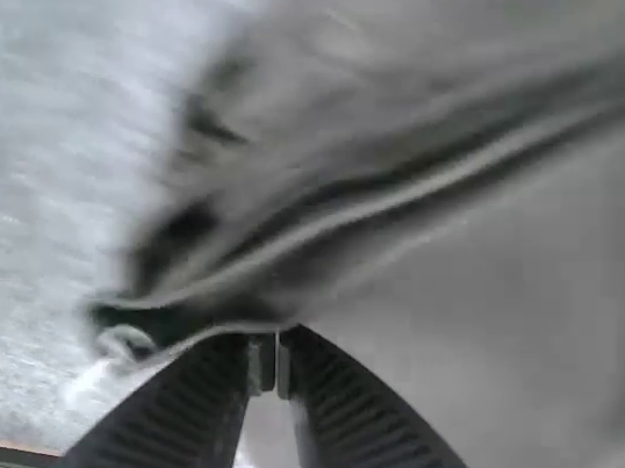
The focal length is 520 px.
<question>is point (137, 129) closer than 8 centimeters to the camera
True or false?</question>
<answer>false</answer>
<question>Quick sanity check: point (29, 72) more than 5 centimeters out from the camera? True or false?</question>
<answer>true</answer>
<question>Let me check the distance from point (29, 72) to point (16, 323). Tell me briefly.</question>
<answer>About 9.7 centimeters, straight-line.</answer>
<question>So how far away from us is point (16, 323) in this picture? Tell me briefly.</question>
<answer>That's 18.7 centimeters.</answer>
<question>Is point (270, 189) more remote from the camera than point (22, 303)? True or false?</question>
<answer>false</answer>
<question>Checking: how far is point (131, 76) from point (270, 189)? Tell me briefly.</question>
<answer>It's about 4.4 centimeters.</answer>
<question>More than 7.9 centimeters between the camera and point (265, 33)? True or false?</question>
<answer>true</answer>
